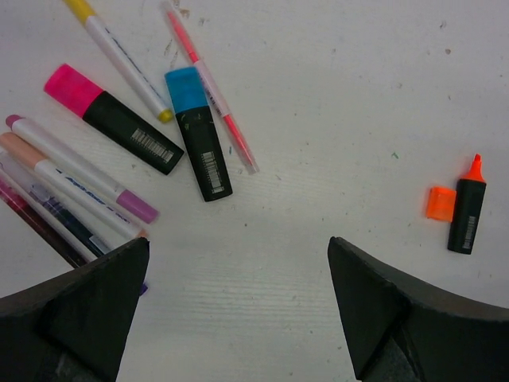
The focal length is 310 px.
[request] Which half of the photo could be discarded by mistake without losing the orange cap located at [441, 202], right or left?
[reply] left
[request] From the camera's view, which side of the blue cap located at [186, 89] should you push, right or left, to slide it toward the orange cap located at [441, 202]?
[reply] left
[request] Suppose the robot is aiming for the pink cap located at [67, 85] but is positioned above the blue cap located at [186, 89] by mistake. To fix this, should it move left or right?
[reply] left
